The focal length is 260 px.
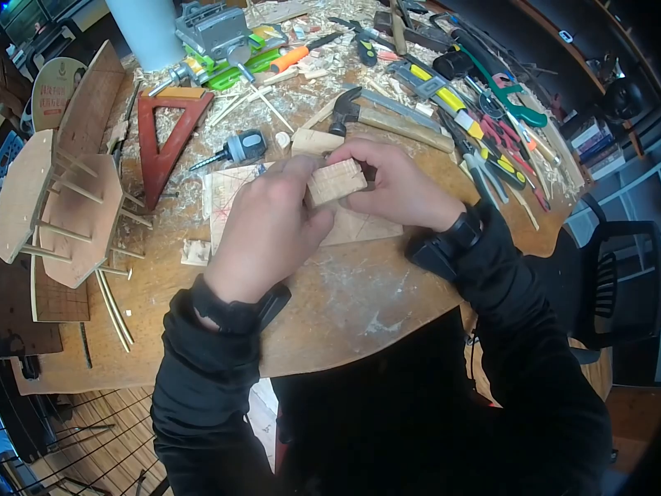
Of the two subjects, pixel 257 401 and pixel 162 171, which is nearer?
pixel 162 171

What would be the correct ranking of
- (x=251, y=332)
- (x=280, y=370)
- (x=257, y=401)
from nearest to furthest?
(x=251, y=332) → (x=280, y=370) → (x=257, y=401)

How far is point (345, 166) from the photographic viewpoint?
0.261 metres

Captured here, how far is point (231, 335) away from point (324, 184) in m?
0.171

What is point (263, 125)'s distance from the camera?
326 millimetres

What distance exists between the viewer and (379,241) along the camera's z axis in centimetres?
30.7

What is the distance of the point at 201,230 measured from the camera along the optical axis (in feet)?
0.938

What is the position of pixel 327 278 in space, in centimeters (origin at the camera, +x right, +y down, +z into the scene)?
(-0.3, 3.5, 29.2)

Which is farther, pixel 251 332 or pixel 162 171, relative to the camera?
pixel 162 171

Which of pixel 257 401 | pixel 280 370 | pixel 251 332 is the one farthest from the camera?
pixel 257 401

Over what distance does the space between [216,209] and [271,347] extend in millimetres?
176

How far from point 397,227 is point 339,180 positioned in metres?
0.094

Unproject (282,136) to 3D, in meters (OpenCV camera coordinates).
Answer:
(-0.061, -0.145, 0.305)

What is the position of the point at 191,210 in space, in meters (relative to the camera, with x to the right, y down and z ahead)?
(-0.178, -0.049, 0.289)

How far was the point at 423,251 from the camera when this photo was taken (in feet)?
0.870

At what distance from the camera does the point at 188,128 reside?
0.960 ft

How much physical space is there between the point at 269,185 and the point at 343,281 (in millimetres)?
147

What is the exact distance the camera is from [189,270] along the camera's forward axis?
275mm

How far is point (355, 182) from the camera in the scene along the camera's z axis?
0.867 feet

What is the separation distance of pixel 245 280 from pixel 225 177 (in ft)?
0.542

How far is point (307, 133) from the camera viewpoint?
0.289 metres

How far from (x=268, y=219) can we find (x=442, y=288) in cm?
23.8

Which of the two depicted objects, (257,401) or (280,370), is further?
(257,401)
